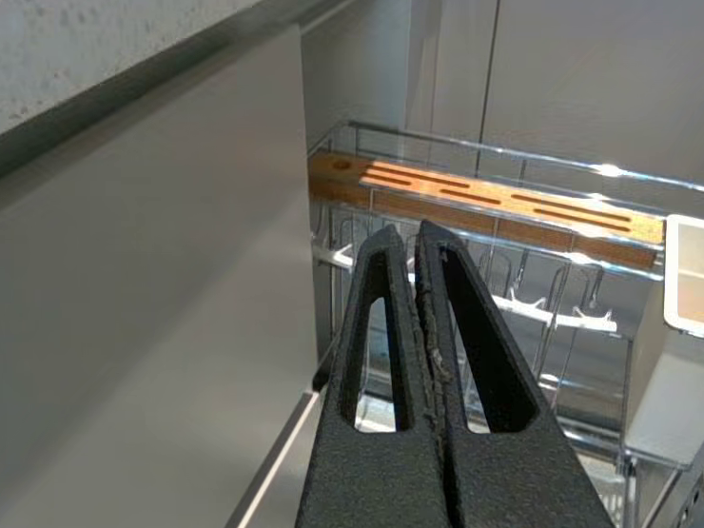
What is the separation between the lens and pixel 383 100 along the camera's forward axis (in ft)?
2.405

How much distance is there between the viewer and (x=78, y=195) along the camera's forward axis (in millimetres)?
255

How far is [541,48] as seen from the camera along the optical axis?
2.293 ft

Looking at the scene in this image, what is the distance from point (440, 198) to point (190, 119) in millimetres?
343

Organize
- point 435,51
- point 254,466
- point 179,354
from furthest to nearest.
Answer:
point 435,51, point 254,466, point 179,354

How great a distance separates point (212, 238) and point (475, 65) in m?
0.492

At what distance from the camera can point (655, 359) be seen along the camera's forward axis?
0.496m

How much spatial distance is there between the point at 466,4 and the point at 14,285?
0.612 meters

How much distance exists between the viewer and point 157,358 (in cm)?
33.9

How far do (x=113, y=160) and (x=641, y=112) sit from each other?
621 millimetres

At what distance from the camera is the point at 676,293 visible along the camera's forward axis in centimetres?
47.2

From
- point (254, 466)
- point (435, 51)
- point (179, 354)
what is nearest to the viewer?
point (179, 354)

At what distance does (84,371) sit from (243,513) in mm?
284

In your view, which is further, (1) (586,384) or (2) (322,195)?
(1) (586,384)

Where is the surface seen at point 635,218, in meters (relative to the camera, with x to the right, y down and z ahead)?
(0.262, -0.042, 0.572)

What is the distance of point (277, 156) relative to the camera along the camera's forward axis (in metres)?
0.423

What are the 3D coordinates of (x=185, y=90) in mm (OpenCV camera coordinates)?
(-83, -86, 308)

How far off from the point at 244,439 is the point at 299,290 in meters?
0.126

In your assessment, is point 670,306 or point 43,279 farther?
point 670,306

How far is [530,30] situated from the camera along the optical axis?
693 mm

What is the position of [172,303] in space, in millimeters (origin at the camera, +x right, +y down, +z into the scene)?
(-99, 22, 341)

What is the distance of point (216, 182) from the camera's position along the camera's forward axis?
13.97 inches

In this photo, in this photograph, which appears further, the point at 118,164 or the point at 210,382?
the point at 210,382
